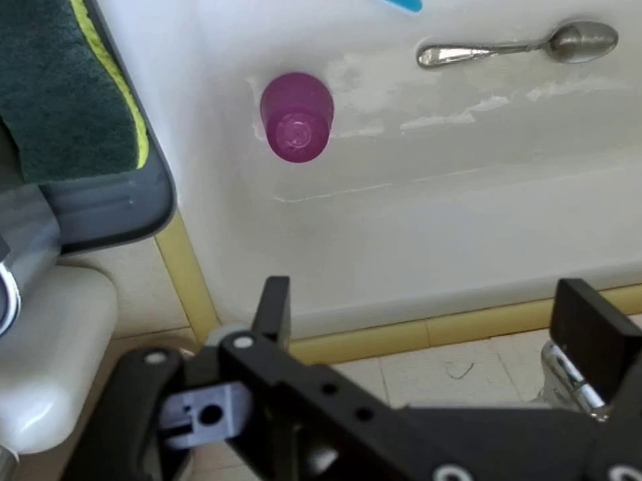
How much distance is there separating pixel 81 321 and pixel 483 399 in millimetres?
324

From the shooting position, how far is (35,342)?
0.32m

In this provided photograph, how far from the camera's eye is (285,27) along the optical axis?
1.574ft

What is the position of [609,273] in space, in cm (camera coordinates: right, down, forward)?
(28.1, 3.2, 47.4)

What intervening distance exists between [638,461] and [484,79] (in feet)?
1.66

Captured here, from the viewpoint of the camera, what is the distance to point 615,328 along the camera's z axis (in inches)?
4.92

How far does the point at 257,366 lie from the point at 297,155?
0.36 m

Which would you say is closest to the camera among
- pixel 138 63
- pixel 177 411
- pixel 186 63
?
pixel 177 411

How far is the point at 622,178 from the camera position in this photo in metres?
0.55

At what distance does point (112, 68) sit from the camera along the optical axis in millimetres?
265

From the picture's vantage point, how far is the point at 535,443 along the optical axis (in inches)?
3.38

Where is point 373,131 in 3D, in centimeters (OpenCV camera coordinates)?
(5.8, -12.0, 53.9)

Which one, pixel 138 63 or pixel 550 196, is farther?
pixel 550 196

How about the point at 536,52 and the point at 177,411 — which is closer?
the point at 177,411

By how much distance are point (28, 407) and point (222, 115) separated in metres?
0.31

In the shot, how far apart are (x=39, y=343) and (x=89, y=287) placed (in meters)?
0.07

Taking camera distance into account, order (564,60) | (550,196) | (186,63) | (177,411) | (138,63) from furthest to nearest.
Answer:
(550,196) > (564,60) > (186,63) > (138,63) > (177,411)

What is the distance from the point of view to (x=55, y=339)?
32.9cm

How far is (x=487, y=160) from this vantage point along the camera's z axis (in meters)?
0.56

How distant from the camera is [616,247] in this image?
1.594 feet

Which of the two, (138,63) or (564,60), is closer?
(138,63)

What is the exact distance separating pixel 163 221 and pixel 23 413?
14.1 centimetres

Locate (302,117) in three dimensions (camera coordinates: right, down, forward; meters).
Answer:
(-0.016, -0.110, 0.436)
